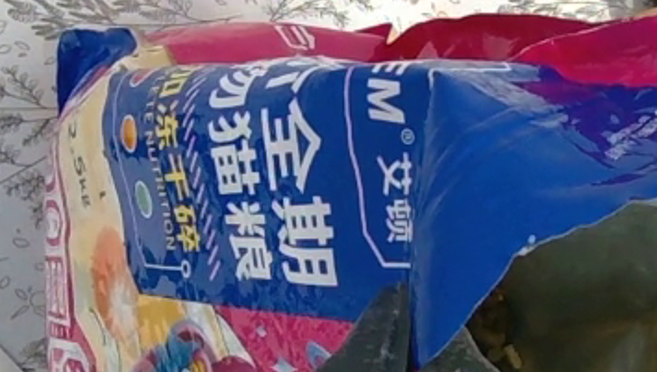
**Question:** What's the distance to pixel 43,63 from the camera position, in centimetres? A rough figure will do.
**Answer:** 42 cm.

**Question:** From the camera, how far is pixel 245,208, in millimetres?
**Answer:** 230 mm.

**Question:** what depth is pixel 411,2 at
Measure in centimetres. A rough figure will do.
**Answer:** 48 cm.

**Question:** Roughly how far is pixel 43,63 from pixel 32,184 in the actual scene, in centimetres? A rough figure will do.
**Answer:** 6 cm.

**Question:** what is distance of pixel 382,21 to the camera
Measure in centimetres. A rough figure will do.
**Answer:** 47 cm.

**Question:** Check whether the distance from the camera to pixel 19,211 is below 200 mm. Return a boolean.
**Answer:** False

